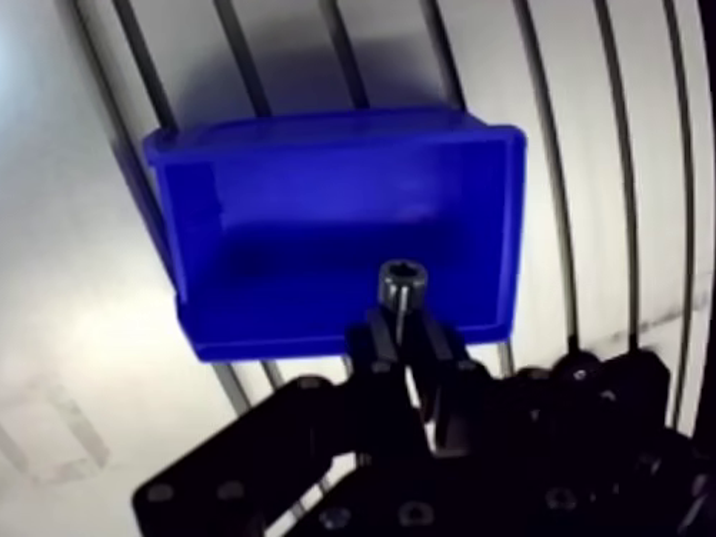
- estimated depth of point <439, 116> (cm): 25.4
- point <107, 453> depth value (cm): 35.5
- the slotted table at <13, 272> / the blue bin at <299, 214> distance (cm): 18.1
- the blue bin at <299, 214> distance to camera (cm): 30.0
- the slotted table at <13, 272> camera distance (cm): 28.8
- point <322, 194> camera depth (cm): 29.6
